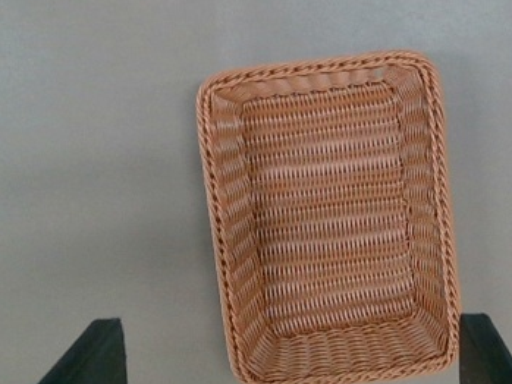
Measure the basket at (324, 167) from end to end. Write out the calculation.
True span ≈ 33.8 cm
Opposite edges: (314, 62), (351, 383)
Span in the image = √((351 - 314)² + (383 - 62)²) = 323 px
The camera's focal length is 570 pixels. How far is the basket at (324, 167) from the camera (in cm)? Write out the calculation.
Distance from the camera = focal length · true span / span in the image = 570 · 33.8 / 323 = 59.6 cm
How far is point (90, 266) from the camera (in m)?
0.636
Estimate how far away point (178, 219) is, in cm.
63.2
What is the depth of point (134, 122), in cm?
62.2
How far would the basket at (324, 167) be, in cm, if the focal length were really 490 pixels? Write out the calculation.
Distance from the camera = focal length · true span / span in the image = 490 · 33.8 / 323 = 51.3 cm
